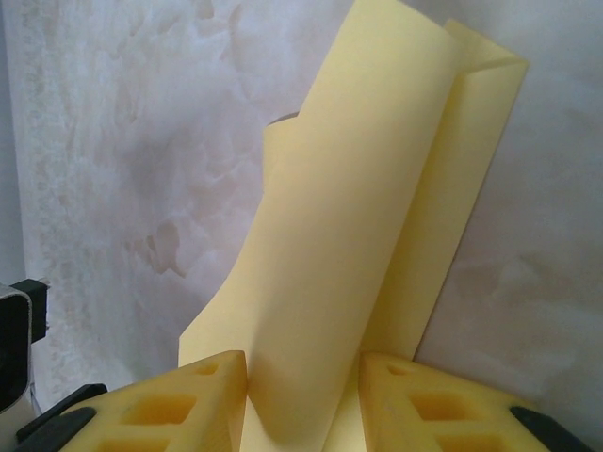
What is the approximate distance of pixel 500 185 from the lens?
0.071 metres

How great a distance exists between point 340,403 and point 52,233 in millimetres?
410

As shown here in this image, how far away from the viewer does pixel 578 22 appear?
0.061 meters

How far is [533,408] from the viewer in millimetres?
69

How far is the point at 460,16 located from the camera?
2.93 inches

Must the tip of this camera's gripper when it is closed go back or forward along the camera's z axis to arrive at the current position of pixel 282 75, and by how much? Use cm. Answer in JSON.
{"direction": "forward", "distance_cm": 2.1}

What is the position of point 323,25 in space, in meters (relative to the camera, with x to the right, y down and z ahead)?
(0.006, -0.056, 0.101)

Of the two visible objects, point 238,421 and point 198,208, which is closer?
point 238,421

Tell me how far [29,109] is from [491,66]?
0.526 metres

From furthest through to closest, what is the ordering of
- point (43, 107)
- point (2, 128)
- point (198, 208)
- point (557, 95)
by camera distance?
point (2, 128), point (43, 107), point (198, 208), point (557, 95)

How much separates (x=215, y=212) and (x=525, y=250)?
0.364ft

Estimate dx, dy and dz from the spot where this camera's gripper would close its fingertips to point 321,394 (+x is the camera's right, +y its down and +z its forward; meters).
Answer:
(0.004, 0.005, -0.003)

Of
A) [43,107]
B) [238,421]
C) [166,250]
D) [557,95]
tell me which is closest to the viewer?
[557,95]

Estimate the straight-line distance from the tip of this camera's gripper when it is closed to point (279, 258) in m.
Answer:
0.029

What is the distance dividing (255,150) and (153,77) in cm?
9.3

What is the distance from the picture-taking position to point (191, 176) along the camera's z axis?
161 millimetres

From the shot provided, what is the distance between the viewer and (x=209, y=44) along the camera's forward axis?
143 millimetres

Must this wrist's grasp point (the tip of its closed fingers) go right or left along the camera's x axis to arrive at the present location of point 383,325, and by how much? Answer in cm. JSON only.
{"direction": "right", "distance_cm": 1.9}

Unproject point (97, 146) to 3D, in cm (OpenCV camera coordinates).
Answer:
(-14.2, -5.8, 25.6)

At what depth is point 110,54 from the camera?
22.3 cm

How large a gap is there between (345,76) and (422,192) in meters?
0.031

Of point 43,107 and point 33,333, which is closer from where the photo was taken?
point 33,333

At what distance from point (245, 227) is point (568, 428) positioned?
103 mm

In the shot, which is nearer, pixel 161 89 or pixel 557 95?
pixel 557 95

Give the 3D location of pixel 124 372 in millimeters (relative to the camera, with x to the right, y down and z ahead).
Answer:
(-119, 96, 248)

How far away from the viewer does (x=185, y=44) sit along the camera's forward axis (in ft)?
0.512

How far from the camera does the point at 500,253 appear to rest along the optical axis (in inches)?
2.85
